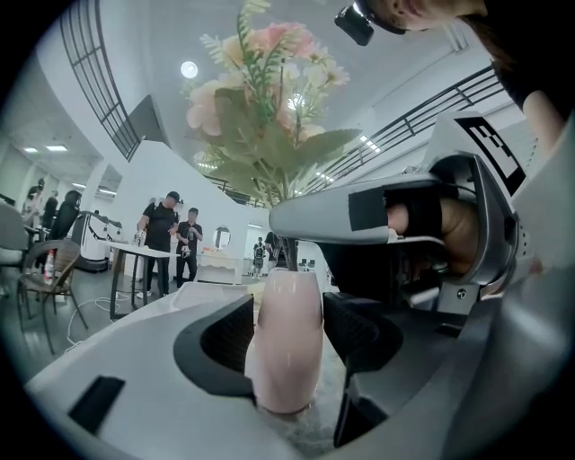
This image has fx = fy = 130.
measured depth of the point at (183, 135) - 4.24 meters.
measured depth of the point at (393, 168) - 1.76 meters.
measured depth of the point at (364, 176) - 2.29 meters.
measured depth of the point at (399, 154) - 1.60 meters.
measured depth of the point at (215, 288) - 0.34 meters.
